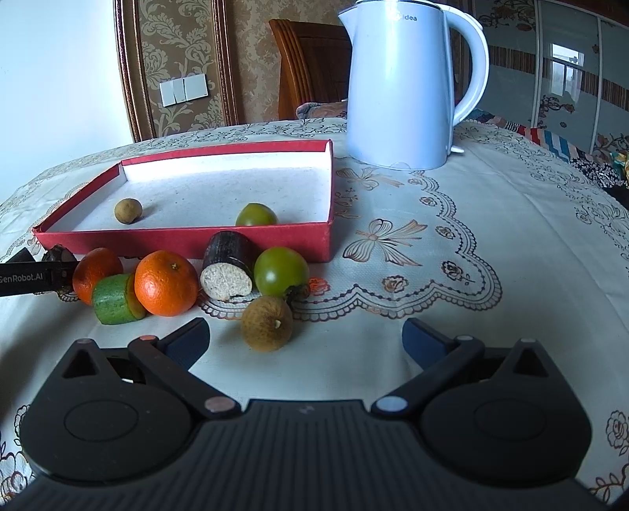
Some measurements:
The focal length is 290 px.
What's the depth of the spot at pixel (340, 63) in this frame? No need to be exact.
121 centimetres
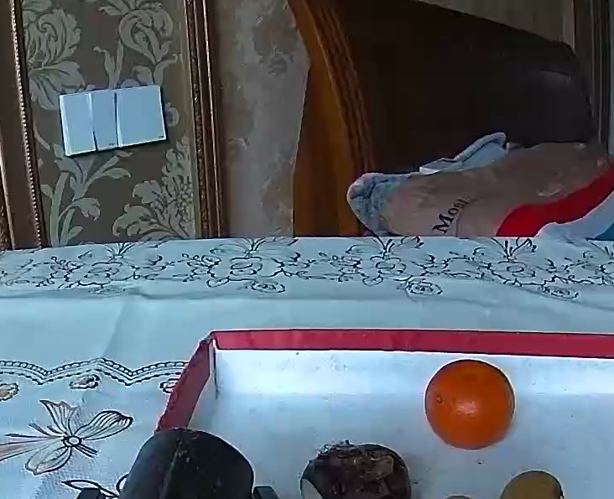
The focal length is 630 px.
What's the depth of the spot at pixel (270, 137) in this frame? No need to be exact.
124 centimetres
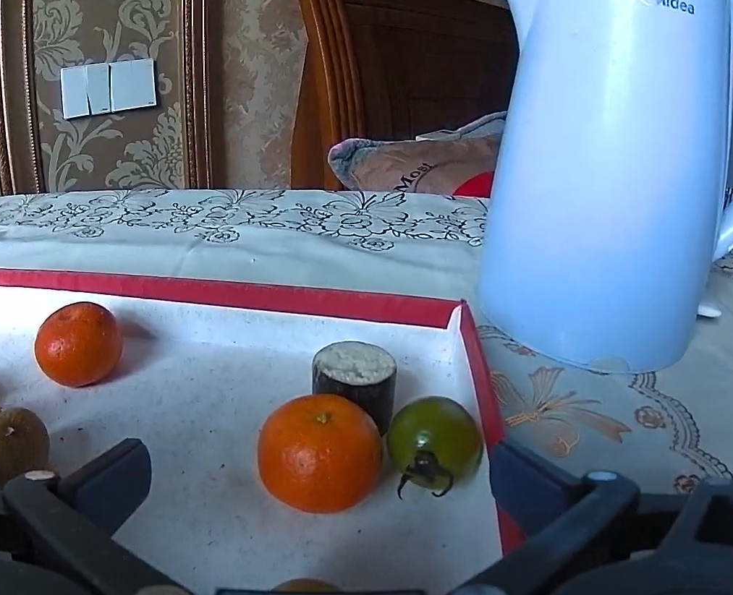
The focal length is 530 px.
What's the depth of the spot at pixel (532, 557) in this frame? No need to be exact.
6 centimetres
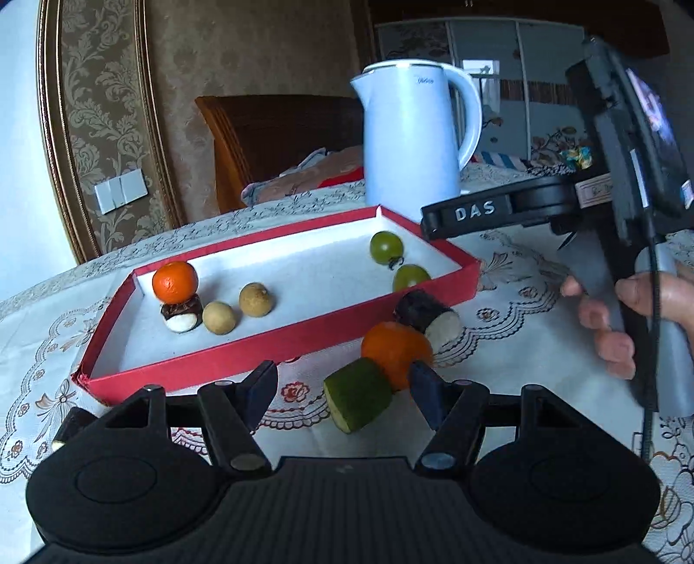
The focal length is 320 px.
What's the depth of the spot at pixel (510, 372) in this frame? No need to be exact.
19 centimetres
